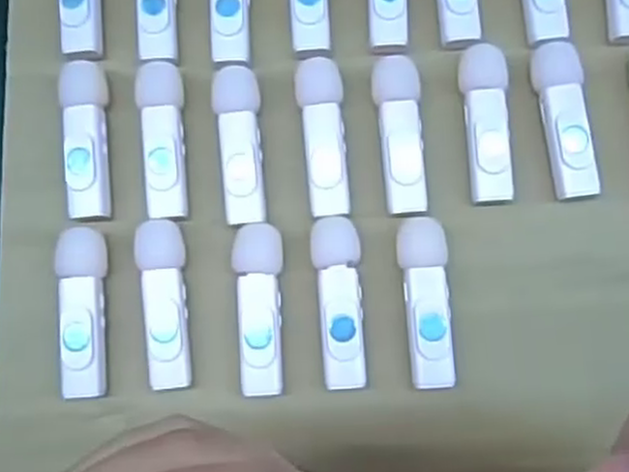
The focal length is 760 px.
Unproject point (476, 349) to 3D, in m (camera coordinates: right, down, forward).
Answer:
(0.064, 0.045, 0.303)

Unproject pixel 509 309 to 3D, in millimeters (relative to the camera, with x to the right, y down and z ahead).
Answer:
(77, 29, 303)

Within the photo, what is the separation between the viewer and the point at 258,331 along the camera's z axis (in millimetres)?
288

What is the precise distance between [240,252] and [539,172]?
0.413 ft

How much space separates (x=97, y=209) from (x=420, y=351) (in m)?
0.137

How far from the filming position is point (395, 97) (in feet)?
0.998

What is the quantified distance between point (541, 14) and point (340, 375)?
0.547 ft

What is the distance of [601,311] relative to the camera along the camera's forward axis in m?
0.304

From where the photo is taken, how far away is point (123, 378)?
296 millimetres

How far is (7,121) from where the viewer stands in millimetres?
310

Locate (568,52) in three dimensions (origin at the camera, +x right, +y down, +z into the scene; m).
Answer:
(0.103, -0.074, 0.307)

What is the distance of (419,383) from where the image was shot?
0.949 feet

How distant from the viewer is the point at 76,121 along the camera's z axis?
0.979 feet

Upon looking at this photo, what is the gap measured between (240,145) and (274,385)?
0.094 metres

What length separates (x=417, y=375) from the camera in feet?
0.949

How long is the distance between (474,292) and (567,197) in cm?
5.2

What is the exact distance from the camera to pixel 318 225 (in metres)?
0.298

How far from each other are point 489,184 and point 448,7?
2.98 inches
